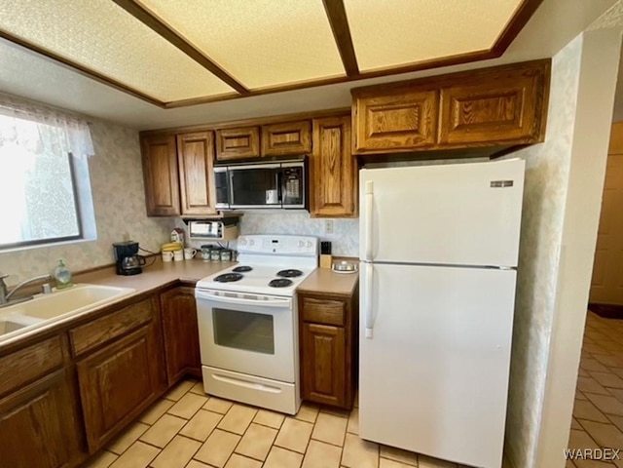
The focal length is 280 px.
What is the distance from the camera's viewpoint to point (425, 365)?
150 centimetres

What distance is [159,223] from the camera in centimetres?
279

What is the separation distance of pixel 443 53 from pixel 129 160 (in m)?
2.56

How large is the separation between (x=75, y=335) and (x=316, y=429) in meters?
1.55

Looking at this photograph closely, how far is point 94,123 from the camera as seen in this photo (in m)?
2.21

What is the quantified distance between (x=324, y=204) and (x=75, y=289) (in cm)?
185

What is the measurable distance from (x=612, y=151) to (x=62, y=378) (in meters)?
5.62

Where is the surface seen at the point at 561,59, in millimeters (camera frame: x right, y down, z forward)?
(1167, -812, 1295)

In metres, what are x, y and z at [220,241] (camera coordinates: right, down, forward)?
(-0.90, 0.07, 2.74)

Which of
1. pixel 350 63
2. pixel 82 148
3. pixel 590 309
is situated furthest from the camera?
pixel 590 309

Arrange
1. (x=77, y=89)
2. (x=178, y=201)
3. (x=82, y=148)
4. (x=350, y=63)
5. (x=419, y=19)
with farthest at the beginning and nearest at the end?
(x=178, y=201) > (x=82, y=148) > (x=77, y=89) > (x=350, y=63) > (x=419, y=19)

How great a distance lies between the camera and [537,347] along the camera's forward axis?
4.61 feet

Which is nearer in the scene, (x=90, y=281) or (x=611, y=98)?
(x=611, y=98)

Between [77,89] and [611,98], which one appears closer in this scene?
[611,98]

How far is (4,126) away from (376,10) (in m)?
2.16

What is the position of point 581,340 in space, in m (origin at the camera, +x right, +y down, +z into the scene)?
(1.24, 0.49, 1.27)

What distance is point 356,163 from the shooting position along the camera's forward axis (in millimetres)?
2002

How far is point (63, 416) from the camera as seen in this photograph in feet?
4.76

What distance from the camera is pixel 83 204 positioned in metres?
2.21

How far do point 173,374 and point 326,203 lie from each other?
177 centimetres

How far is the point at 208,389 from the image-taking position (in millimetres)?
2139

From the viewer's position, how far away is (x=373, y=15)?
1.05 m
